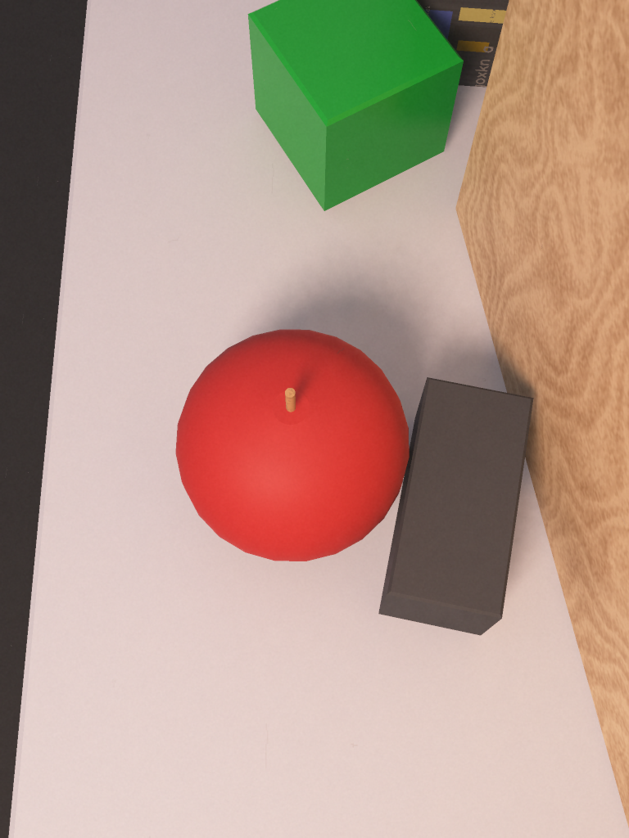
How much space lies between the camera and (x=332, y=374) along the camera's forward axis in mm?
252

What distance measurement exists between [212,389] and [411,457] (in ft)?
0.20

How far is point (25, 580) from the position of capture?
1191mm

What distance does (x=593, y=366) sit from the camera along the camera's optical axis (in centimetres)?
23.2

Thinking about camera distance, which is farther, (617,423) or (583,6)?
(617,423)

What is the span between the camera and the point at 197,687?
0.921 ft

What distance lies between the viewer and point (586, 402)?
0.792ft

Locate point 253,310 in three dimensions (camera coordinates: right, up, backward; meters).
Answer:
(-0.020, 0.036, -0.322)

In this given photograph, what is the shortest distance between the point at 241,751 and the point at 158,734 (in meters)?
0.02

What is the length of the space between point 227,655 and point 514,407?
11.0 centimetres

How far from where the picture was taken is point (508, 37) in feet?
0.82

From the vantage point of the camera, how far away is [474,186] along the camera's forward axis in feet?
1.01

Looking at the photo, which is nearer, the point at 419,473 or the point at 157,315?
the point at 419,473

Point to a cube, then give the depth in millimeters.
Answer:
[352,89], 293 millimeters

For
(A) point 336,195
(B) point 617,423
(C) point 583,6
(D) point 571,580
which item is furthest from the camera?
(A) point 336,195

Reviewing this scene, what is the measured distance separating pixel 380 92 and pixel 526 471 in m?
0.12

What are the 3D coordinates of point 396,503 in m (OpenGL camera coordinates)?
(0.025, -0.026, -0.300)

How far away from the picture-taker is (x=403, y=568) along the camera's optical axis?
0.26 metres
